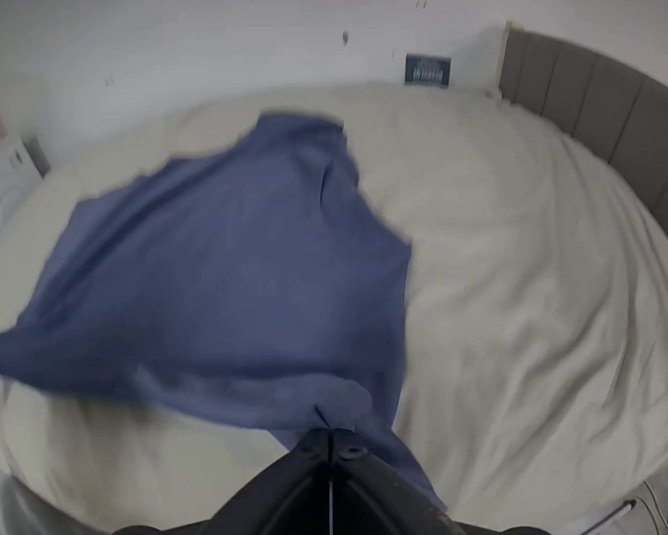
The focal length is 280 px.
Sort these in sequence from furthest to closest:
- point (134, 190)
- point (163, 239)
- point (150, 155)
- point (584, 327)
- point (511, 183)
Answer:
point (150, 155), point (134, 190), point (511, 183), point (163, 239), point (584, 327)

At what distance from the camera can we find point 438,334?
0.760 ft

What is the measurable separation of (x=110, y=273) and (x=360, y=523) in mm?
414

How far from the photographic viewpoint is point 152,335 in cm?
24.5

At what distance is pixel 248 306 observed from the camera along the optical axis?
264mm

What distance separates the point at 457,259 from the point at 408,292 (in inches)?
2.94

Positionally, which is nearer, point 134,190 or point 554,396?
point 554,396

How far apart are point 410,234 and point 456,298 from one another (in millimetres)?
95

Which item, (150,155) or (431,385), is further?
(150,155)

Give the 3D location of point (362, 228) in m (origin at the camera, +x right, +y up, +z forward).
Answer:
(0.033, 0.045, 0.325)

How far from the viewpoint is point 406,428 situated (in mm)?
182

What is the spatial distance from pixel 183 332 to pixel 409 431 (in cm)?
22.4

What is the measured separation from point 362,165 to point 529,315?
31.2cm

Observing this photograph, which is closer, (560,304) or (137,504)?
(137,504)

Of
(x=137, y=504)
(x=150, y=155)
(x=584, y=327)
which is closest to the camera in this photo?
(x=137, y=504)

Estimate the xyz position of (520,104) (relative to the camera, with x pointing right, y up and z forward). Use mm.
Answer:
(596, 561, 700)

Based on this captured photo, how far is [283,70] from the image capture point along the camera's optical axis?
904 millimetres

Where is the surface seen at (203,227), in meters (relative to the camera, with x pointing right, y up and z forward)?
(-0.172, 0.057, 0.350)

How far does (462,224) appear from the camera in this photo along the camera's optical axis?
32.3 centimetres

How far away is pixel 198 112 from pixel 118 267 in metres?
0.72

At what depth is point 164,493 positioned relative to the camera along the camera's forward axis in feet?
0.49

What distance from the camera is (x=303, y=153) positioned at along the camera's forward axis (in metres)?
0.46

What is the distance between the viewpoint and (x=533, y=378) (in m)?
0.19
